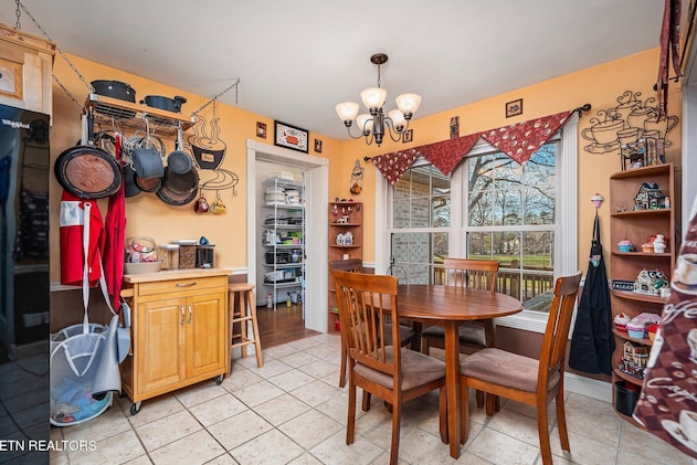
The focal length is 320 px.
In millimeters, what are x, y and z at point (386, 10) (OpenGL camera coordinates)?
(221, 1298, -1835)

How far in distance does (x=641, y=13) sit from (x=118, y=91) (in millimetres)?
3351

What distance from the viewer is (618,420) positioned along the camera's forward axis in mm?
2070

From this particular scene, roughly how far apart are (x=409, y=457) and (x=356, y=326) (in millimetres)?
755

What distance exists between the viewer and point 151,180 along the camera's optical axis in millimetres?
2518

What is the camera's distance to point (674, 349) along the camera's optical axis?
0.47 metres

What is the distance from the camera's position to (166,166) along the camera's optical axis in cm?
265

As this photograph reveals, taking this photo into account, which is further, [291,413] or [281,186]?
[281,186]

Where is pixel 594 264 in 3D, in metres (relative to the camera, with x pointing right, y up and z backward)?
(1.81, -0.24, -2.31)

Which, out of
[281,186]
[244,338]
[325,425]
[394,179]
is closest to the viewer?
[325,425]

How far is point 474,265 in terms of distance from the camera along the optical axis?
2682 mm

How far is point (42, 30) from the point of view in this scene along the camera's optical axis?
6.63ft

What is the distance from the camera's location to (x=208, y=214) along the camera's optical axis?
3025 mm

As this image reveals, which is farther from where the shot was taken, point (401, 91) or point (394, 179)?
point (394, 179)

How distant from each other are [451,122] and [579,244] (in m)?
1.64

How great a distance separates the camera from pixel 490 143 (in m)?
2.86

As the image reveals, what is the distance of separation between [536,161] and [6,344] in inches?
145

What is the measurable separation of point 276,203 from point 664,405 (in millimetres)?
5016

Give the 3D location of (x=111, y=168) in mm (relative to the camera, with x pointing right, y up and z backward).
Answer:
(-1637, 443, -2182)

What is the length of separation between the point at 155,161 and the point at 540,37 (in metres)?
2.82

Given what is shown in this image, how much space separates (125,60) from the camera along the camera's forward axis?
2.37 meters

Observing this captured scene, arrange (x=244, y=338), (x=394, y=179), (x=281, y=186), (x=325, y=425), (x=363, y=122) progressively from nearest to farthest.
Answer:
(x=325, y=425) → (x=363, y=122) → (x=244, y=338) → (x=394, y=179) → (x=281, y=186)

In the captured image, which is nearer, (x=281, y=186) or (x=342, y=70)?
(x=342, y=70)
